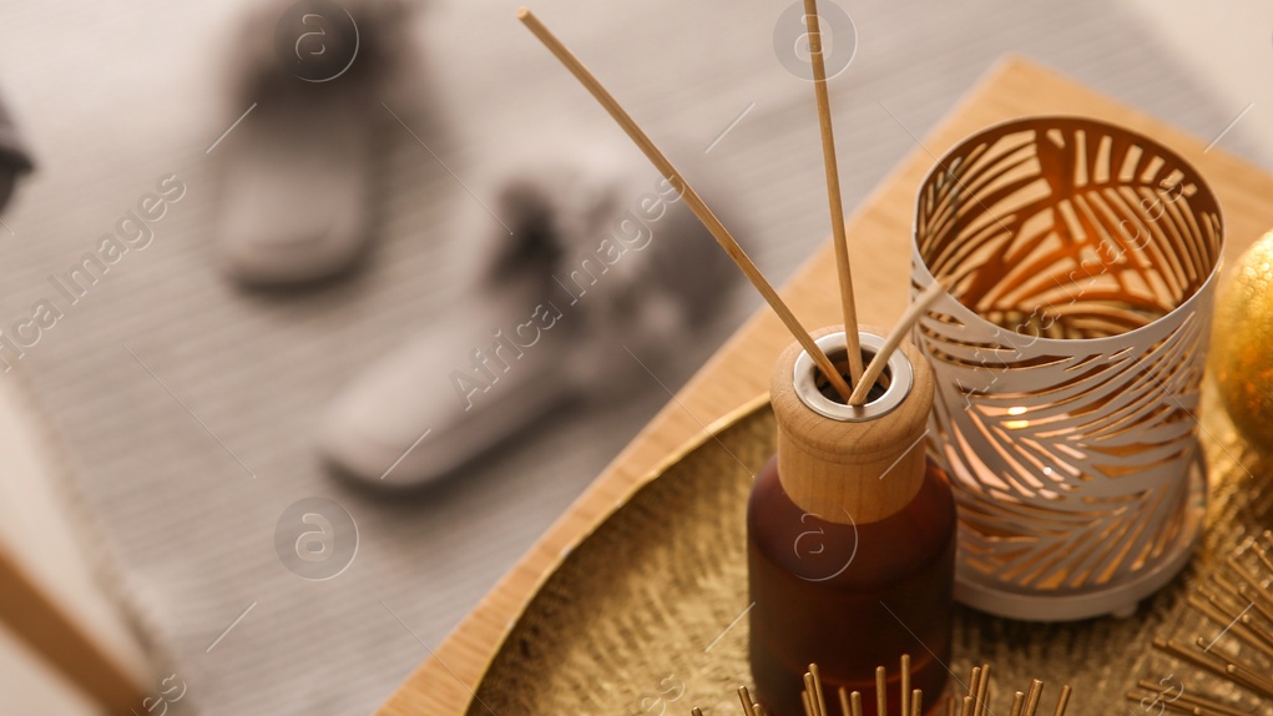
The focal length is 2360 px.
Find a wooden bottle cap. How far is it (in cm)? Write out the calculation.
Pixel: (852, 437)
Edges: (842, 333), (852, 523)
Span in pixels = √((852 - 842)² + (523 - 333)²) = 190 px
Physical span ≈ 4.5 cm
Depth = focal length × physical span / span in pixels = 2360 × 4.5 / 190 = 55.9 cm
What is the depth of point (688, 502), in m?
0.699
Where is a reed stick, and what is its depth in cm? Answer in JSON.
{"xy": [822, 107], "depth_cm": 55.8}
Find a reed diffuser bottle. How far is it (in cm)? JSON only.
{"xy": [831, 453], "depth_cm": 55.8}
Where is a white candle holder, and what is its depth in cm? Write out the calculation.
Pixel: (1070, 362)
Edges: (1061, 117), (1074, 616)
Span in pixels = √((1074 - 1061)² + (616 - 117)²) = 499 px
Physical span ≈ 13.2 cm
Depth = focal length × physical span / span in pixels = 2360 × 13.2 / 499 = 62.4 cm
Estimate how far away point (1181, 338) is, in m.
0.582
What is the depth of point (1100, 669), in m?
0.645
